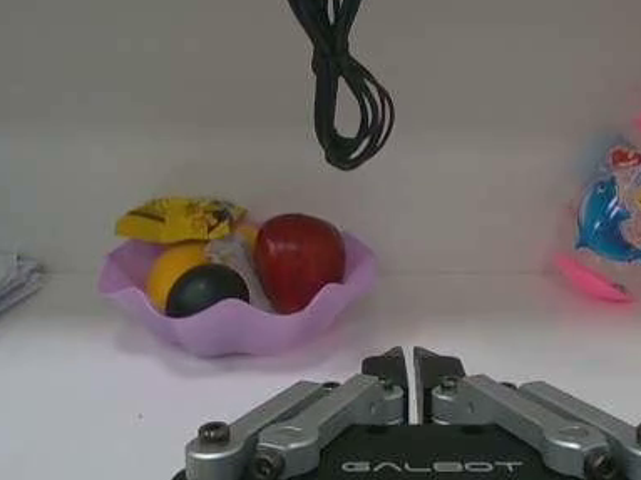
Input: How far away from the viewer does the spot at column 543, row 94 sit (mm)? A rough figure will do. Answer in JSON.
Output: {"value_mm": 600}
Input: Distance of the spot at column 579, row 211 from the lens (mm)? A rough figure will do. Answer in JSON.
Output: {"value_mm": 563}
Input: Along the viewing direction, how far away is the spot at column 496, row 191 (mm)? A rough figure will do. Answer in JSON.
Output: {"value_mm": 634}
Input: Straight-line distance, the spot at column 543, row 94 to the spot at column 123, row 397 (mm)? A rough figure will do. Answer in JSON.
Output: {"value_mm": 444}
